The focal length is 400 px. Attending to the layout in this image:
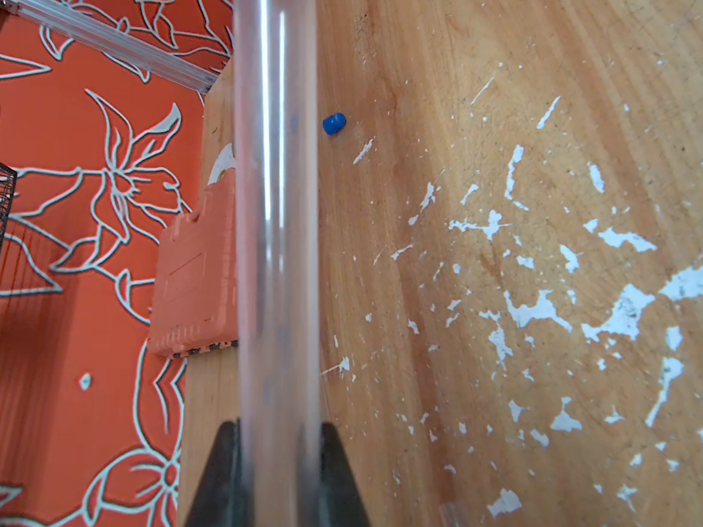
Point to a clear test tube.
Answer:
(274, 212)

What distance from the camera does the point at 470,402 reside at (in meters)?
0.26

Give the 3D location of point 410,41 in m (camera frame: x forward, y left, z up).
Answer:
(0.340, -0.050, 0.179)

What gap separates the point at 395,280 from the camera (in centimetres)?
31.6

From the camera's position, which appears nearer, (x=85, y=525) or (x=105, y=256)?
(x=85, y=525)

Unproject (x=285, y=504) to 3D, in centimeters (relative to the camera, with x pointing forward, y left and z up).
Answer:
(6.8, 1.1, -3.6)

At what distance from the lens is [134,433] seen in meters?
0.56

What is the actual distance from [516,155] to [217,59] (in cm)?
75.5

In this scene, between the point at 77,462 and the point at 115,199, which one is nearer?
the point at 77,462

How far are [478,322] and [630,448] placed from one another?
0.276 feet

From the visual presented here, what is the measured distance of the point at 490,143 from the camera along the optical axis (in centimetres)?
27.2

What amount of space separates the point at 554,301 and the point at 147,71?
0.84 metres

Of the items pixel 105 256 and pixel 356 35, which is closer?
pixel 356 35

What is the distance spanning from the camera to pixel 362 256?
1.137 ft

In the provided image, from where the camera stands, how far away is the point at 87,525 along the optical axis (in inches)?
19.59

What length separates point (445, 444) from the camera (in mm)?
268

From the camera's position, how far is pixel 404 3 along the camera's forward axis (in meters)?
0.35

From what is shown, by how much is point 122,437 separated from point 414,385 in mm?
474
